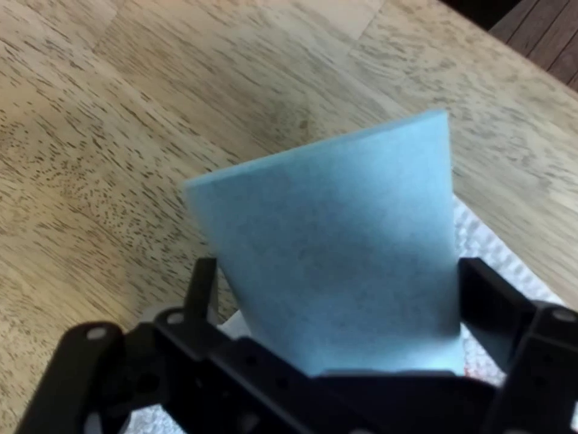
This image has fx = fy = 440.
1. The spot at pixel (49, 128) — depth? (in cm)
20.8 centimetres
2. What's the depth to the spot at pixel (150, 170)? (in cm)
20.7 centimetres
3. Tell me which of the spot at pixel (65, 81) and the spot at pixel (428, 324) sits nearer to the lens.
the spot at pixel (428, 324)
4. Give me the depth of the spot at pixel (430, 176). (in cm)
13.0 centimetres
